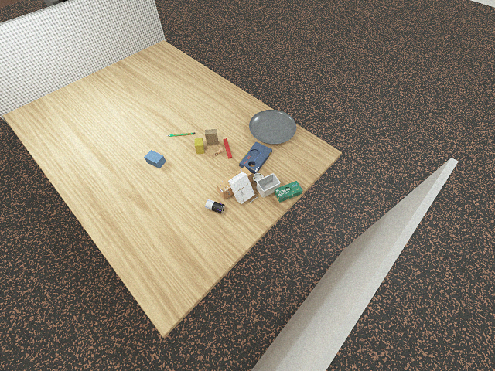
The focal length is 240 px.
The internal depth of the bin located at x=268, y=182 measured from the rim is 43 millimetres.
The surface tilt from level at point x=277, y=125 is 0 degrees.
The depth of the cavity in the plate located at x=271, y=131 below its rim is 21 millimetres.
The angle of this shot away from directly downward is 31 degrees.
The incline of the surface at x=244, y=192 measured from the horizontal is 58 degrees.
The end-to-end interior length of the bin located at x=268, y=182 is 67 millimetres.
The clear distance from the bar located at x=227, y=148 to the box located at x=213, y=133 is 21 millimetres.
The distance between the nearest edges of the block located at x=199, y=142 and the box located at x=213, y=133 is 13 millimetres.
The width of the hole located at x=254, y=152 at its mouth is 38 millimetres.
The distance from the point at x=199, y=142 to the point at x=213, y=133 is 63 millimetres.
